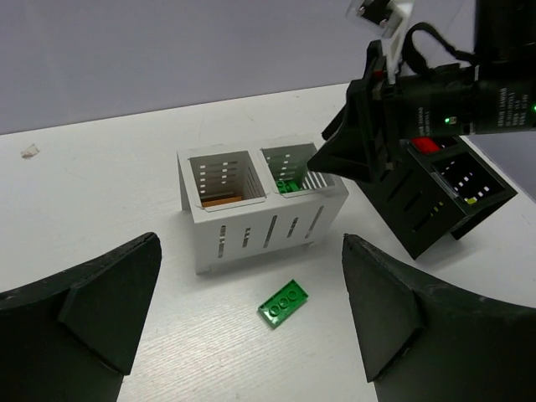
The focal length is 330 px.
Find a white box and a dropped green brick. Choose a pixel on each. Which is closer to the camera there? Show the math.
White box: pixel (270, 221), depth ≈ 39.2 cm
Dropped green brick: pixel (287, 301), depth ≈ 43.3 cm
Depths: 39.2 < 43.3
Closer: white box
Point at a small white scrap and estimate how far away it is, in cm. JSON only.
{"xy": [32, 150], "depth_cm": 52.2}
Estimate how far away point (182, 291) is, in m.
0.430
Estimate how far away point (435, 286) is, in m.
0.086
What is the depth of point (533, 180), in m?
0.671
